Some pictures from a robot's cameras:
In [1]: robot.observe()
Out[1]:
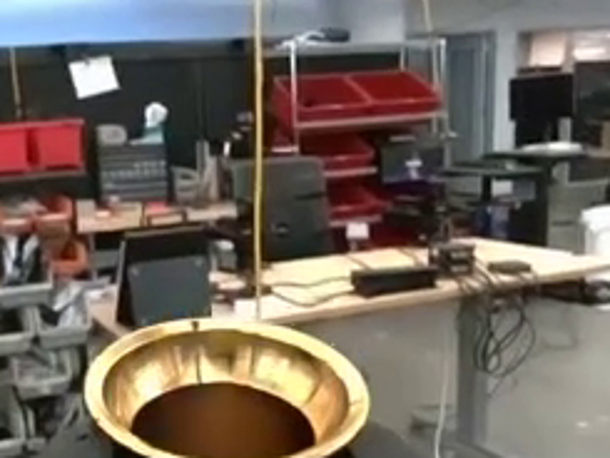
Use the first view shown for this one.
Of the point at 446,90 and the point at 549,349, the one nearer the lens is the point at 549,349.
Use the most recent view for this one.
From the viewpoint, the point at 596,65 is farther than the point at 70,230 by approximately 3.66 metres.
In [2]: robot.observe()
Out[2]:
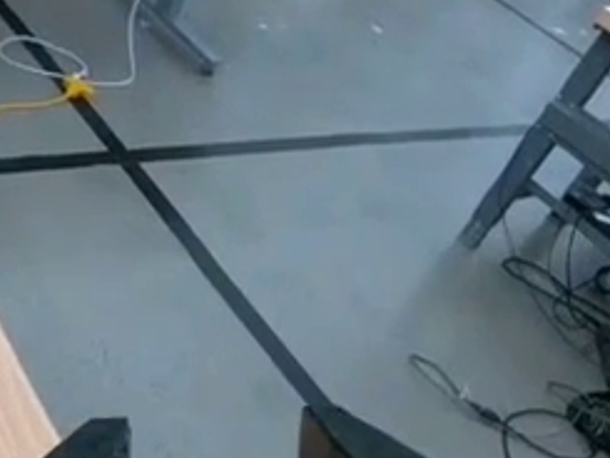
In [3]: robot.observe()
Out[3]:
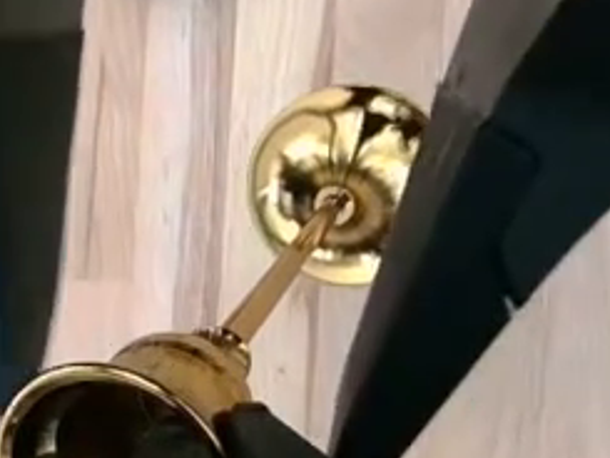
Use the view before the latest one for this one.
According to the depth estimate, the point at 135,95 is 2.84 metres from the camera.
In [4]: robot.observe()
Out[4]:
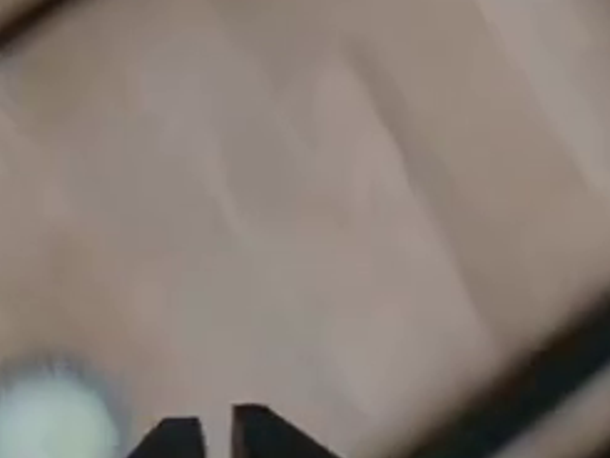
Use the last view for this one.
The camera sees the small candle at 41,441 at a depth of 0.28 metres.
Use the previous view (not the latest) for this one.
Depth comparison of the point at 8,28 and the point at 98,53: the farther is the point at 98,53.
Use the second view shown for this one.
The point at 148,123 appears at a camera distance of 2.73 metres.
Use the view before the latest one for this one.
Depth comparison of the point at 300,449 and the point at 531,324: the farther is the point at 531,324.
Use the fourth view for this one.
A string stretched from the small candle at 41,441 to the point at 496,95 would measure 0.24 metres.
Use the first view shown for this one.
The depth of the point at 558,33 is 6.30 metres.
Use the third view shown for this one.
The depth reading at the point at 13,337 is 0.10 metres.
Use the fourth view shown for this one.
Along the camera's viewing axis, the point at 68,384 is 0.29 metres out.
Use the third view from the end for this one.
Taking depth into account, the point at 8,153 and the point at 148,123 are 0.58 metres apart.
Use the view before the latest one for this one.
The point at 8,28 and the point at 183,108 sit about 0.31 metres from each other.
